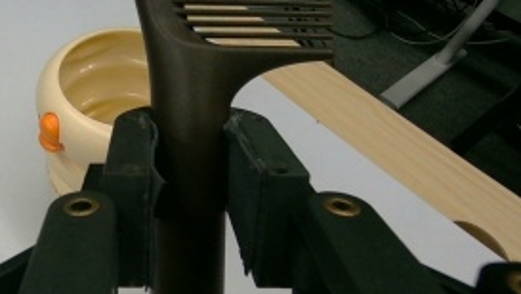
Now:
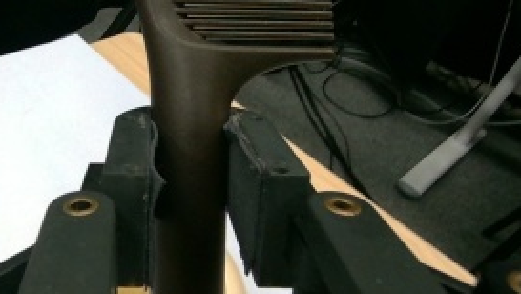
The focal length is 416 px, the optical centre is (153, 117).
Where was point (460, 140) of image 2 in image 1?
[441, 59]
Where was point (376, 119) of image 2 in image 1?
[363, 40]
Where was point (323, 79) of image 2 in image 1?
hidden
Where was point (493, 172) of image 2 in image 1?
[468, 89]
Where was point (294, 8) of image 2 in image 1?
moved
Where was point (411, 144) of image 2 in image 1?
[394, 63]
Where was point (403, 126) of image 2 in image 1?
[388, 47]
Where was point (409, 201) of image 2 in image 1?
hidden
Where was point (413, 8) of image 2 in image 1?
out of view
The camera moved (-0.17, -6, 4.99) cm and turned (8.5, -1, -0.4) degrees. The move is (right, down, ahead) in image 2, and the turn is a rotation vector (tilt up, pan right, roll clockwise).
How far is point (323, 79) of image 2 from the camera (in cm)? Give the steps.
Match in image 1: hidden, so can't triangulate
Depth ≈ 167.4 cm
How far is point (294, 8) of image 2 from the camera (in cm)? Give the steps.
Match in image 1: it moved, so can't triangulate
Depth ≈ 10.0 cm
